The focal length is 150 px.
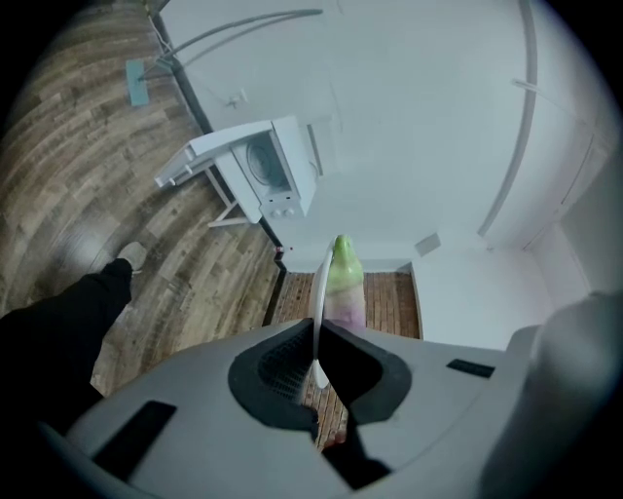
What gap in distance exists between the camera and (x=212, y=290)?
897 millimetres

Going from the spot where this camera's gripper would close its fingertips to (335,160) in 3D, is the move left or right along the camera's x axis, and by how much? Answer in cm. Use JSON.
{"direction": "right", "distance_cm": 13.0}

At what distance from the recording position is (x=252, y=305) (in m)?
1.274

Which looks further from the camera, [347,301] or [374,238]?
[374,238]

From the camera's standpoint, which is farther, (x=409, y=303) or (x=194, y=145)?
(x=409, y=303)

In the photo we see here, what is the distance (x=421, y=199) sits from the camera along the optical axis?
86.5cm

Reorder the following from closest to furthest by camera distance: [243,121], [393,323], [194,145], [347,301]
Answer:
[347,301] → [194,145] → [243,121] → [393,323]

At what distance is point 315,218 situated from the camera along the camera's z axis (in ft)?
3.984

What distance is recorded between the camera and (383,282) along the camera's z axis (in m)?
1.309

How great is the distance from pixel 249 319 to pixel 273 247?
0.797 m

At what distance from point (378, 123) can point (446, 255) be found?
47.78 inches

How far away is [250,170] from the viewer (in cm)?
63.1

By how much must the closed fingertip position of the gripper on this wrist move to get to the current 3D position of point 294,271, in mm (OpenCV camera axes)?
(-212, 214, 1574)

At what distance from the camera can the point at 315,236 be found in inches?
54.72

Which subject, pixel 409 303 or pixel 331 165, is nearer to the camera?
pixel 331 165

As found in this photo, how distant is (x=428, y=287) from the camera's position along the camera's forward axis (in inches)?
39.40

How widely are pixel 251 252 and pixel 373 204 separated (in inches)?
43.72

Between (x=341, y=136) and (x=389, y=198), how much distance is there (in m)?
0.523

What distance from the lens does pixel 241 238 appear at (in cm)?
118.3

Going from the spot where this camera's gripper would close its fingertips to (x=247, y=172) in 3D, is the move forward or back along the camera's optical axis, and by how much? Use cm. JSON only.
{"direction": "forward", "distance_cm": 51.9}

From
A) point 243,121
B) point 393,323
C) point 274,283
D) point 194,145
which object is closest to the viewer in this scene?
point 194,145

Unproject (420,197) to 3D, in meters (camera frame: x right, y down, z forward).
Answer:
(0.754, -0.358, 0.859)

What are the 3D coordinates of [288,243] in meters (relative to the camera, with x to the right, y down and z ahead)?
(-0.251, -0.057, 1.556)

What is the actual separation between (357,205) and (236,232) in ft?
3.225

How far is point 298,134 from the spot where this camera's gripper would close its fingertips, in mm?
828

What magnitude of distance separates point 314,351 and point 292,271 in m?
1.623

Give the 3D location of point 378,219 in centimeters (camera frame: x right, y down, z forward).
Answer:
(52.4, -22.8, 109.3)
